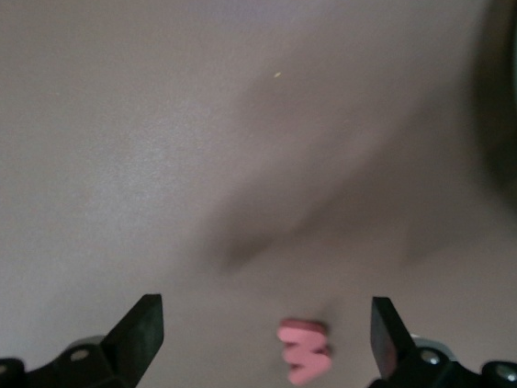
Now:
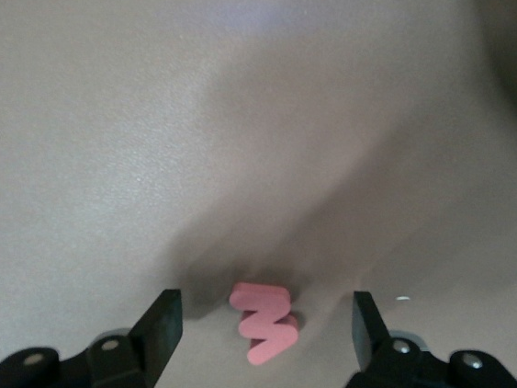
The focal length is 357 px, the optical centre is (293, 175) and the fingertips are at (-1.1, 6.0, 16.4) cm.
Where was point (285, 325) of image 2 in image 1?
[320, 355]
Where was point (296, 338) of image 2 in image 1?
[329, 365]
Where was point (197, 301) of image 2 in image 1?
[249, 333]
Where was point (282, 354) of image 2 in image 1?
[317, 378]
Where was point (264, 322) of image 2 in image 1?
[303, 351]
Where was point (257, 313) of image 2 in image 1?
[297, 345]
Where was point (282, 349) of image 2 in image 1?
[317, 374]
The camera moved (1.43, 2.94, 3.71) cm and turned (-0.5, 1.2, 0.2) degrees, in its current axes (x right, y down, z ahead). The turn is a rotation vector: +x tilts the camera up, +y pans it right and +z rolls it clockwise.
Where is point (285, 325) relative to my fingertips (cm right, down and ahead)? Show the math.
In image 1: (320, 355)
Lens distortion: small
With the camera's turn undone = (320, 355) rotated by (0.5, -1.2, -0.2) degrees = (313, 351)
Disparity in x = 313 - 285 = 28 px
Pixels from centre = 313 - 293 = 20 px
Depth = (focal length * move right - pixels from centre * move ahead) / disparity = (357 * 1.43 - 20 * 3.71) / 28 = (510.51 - 74.2) / 28 = 436.31 / 28 = 15.6 cm
Right of the camera = (x - centre x) * depth / focal length = (285 - 293) * 15.6 / 357 = -0.3 cm
Down from the camera = (y - centre y) * depth / focal length = (325 - 175) * 15.6 / 357 = 6.6 cm
From the fingertips = (right, down, depth) - fingertips = (-0.3, 6.6, 15.6) - (-1.1, 6.0, 16.4) = (0.8, 0.6, -0.8) cm
Between the fingers? yes
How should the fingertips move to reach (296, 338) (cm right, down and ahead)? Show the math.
In image 1: (329, 365)
Lens distortion: small
With the camera's turn undone = (329, 365) rotated by (0.5, -1.2, -0.2) degrees = (322, 361)
Disparity in x = 322 - 296 = 26 px
Pixels from centre = 322 - 293 = 29 px
Depth = (focal length * move right - pixels from centre * move ahead) / disparity = (357 * 1.43 - 29 * 3.71) / 26 = (510.51 - 107.59) / 26 = 402.92 / 26 = 15.5 cm
Right of the camera = (x - centre x) * depth / focal length = (296 - 293) * 15.5 / 357 = 0.1 cm
Down from the camera = (y - centre y) * depth / focal length = (338 - 175) * 15.5 / 357 = 7.1 cm
From the fingertips = (right, down, depth) - fingertips = (0.1, 7.1, 15.5) - (-1.1, 6.0, 16.4) = (1.2, 1.1, -0.9) cm
Between the fingers? maybe
